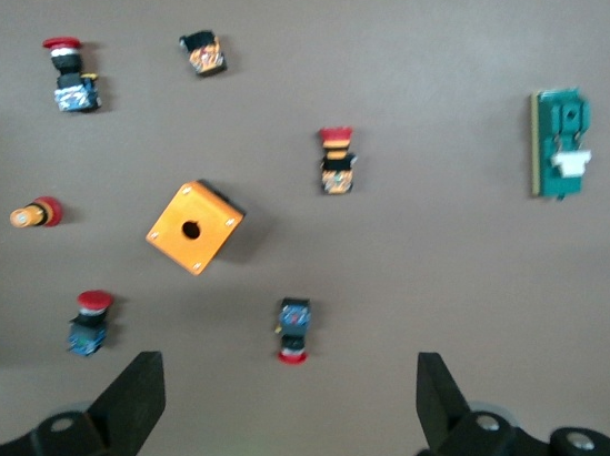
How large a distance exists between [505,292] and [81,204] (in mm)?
544

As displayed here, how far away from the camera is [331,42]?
48.7 centimetres

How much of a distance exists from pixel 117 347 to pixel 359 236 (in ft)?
1.165

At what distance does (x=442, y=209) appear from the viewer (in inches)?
20.44

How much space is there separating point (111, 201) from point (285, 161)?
8.76 inches

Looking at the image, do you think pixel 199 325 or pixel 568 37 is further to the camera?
pixel 199 325

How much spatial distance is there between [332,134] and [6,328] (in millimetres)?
503

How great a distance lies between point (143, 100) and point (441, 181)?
368 mm

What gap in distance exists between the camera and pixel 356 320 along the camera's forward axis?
1.829 feet

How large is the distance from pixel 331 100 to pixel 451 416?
0.435 m

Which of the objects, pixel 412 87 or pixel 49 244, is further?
pixel 49 244

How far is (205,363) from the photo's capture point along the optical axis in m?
0.584

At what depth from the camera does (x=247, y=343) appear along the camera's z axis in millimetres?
574

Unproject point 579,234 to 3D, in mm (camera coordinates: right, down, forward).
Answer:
(340, 8, 514)

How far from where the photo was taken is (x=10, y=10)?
50.4 centimetres

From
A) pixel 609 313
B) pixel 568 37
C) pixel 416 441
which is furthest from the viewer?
pixel 416 441

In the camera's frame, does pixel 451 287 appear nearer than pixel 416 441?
Yes

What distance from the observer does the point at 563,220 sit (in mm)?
512

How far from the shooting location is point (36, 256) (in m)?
0.567

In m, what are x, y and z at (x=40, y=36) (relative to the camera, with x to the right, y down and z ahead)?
(-0.307, -0.224, 0.507)

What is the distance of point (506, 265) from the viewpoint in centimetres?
52.9

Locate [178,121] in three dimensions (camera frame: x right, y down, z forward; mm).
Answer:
(-150, -127, 518)

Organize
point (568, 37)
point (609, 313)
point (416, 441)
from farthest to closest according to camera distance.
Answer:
point (416, 441) > point (609, 313) > point (568, 37)
